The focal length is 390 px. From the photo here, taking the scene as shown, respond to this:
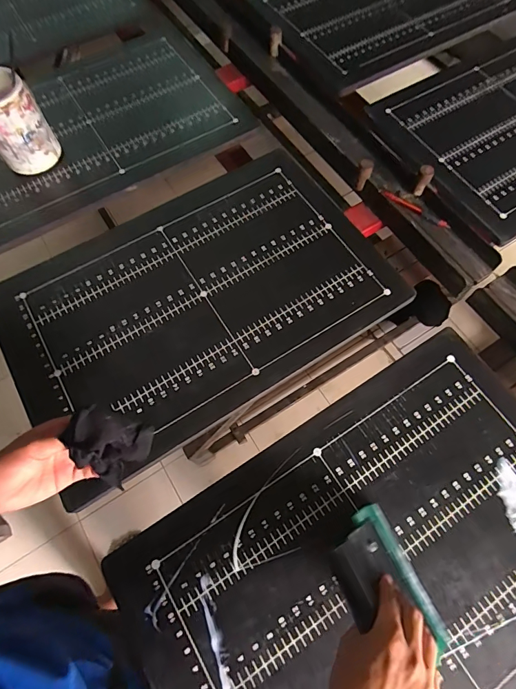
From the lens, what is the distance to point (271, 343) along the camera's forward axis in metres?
0.608

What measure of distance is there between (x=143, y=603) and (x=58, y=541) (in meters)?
1.075

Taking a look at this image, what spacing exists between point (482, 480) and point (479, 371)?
0.158 m

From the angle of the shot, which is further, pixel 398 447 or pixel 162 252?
pixel 162 252

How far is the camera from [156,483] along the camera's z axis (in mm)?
1408

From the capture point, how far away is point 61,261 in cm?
69.8

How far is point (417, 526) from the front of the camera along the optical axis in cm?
50.9

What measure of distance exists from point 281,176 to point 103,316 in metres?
0.417

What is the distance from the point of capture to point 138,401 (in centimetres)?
57.3

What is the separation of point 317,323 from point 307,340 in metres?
0.033

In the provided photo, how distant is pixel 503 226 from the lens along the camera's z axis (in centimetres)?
69.6

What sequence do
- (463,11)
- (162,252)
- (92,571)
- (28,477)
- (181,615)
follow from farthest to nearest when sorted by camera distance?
(92,571) → (463,11) → (162,252) → (181,615) → (28,477)

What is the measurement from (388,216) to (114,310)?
0.515 metres

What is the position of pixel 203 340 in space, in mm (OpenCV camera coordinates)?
(-84, -8, 609)

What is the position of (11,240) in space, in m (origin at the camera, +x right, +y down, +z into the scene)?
(-0.442, -0.187, 0.708)

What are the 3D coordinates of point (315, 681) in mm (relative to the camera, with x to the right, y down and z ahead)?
(66, 383, 450)

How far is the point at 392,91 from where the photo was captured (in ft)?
2.759

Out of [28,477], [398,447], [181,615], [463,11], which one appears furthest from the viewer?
[463,11]

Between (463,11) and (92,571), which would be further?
(92,571)

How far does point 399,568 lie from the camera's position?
1.546 ft

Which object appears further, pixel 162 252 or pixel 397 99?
pixel 397 99

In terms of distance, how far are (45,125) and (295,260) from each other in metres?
0.520

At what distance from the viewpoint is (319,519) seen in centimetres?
51.6
